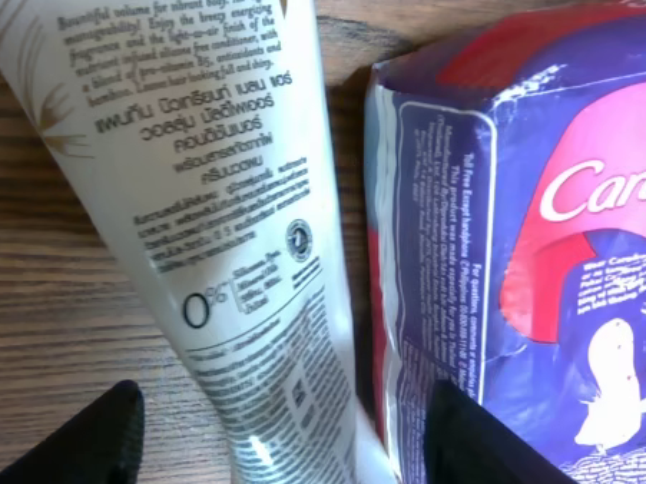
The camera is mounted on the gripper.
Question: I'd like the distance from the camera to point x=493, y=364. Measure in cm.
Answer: 8.9 centimeters

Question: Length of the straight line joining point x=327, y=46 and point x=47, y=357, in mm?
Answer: 116 millimeters

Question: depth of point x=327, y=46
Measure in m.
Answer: 0.117 meters

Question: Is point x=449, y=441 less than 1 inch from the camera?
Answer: no

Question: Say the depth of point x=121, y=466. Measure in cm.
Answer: 8.0 centimeters

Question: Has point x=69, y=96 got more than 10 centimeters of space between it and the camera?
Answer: no

